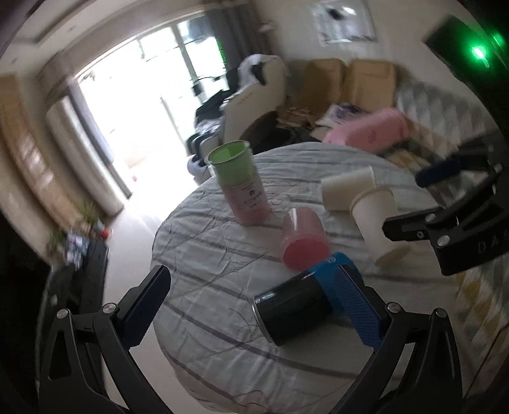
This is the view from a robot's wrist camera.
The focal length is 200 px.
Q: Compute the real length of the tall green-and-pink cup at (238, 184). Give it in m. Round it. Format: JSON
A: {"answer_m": 0.15}
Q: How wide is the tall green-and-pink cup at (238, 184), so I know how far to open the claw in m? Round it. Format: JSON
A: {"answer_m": 0.06}
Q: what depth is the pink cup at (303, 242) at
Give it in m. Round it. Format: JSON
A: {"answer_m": 0.22}
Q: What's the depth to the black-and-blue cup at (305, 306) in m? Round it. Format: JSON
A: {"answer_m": 0.16}
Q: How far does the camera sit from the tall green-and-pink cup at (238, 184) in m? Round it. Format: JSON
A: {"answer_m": 0.28}
